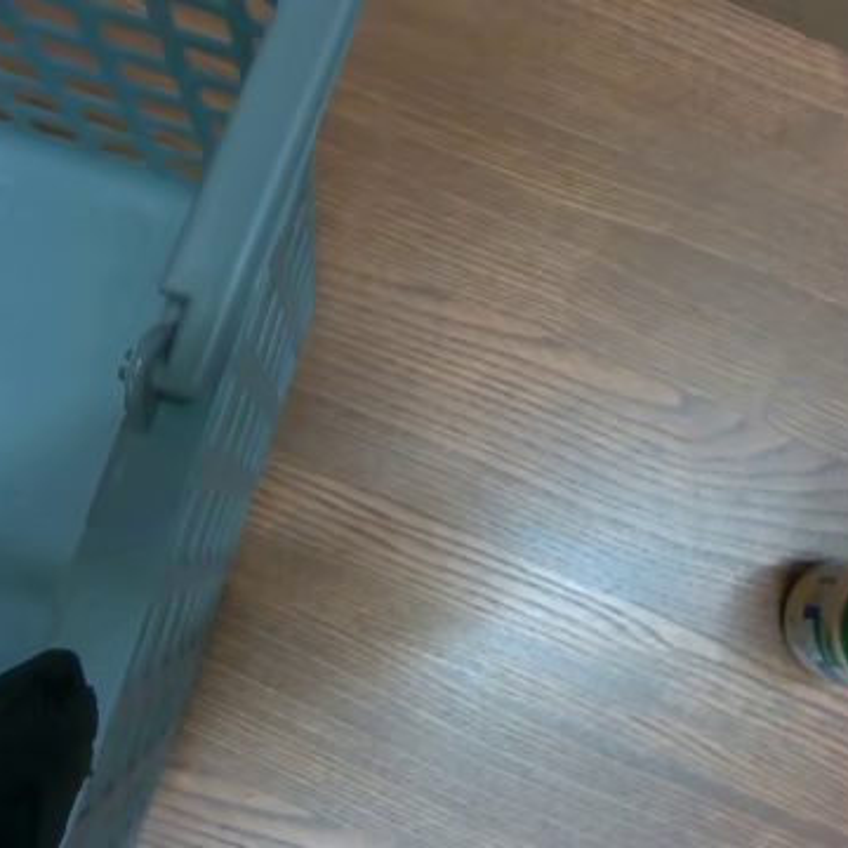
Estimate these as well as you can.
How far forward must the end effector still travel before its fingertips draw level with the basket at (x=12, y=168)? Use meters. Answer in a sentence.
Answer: Looking down the gripper's axis, the fingertips are behind the basket at (x=12, y=168) by 0.370 m.
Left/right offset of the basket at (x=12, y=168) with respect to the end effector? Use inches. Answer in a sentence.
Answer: The off-center distance of the basket at (x=12, y=168) from the gripper centerline is 10.0 in to the left.
